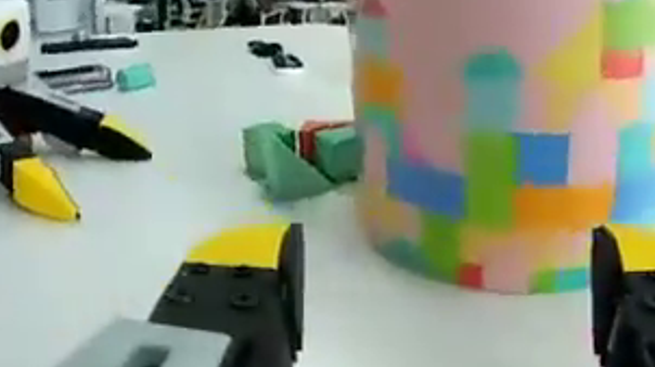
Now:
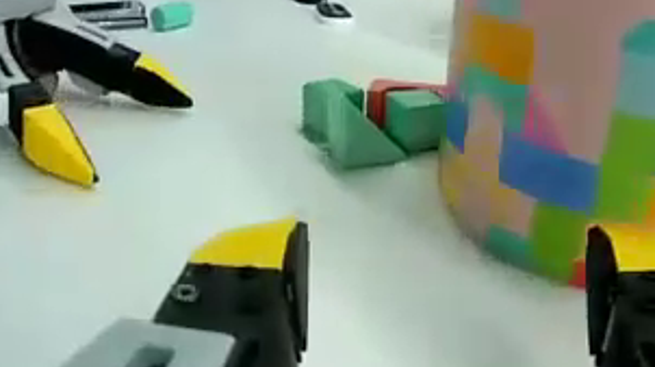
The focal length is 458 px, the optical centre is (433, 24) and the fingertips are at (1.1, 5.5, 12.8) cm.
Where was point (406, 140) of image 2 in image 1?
[333, 171]
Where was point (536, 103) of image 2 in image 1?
[408, 128]
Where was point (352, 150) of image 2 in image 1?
[286, 184]
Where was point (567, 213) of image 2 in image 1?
[446, 222]
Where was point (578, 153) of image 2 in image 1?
[445, 168]
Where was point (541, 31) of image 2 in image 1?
[406, 67]
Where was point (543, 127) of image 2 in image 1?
[415, 148]
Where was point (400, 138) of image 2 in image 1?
[327, 171]
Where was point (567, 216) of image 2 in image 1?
[446, 224]
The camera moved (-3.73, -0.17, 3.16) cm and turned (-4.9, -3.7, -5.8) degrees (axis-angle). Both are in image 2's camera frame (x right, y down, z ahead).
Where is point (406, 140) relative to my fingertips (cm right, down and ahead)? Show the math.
In image 1: (333, 171)
Lens distortion: too large to triangulate
Depth by eye ≈ 26.0 cm
Right of the camera = (x - centre x) · depth / focal length = (406 - 433) · 26.0 / 458 = -1.5 cm
Down from the camera = (y - centre y) · depth / focal length = (140 - 24) · 26.0 / 458 = 6.6 cm
From the fingertips = (right, down, depth) - fingertips = (-1.5, 6.6, 26.0) - (1.1, 5.5, 12.8) = (-2.6, 1.1, 13.2) cm
Is that point where the fingertips would close? no
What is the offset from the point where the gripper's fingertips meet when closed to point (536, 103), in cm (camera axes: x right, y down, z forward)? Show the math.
In image 1: (408, 128)
Lens distortion: small
Corrected for the turn = (408, 128) rotated by (4.9, 3.7, 5.8) degrees = (429, 86)
Disparity in x = 429 - 536 = -107 px
Pixels from centre = 429 - 433 = -4 px
Depth = (focal length · move right - pixels from centre · move ahead) / disparity = (458 · (-3.73) - (-4) · 3.16) / (-107) = (-1708.34 - (-12.64)) / (-107) = -1695.7 / (-107) = 15.8 cm
Right of the camera = (x - centre x) · depth / focal length = (536 - 433) · 15.8 / 458 = 3.6 cm
Down from the camera = (y - centre y) · depth / focal length = (103 - 24) · 15.8 / 458 = 2.7 cm
From the fingertips = (right, down, depth) - fingertips = (3.6, 2.7, 15.8) - (1.1, 5.5, 12.8) = (2.5, -2.8, 3.0) cm
Is that point where the fingertips would close? no
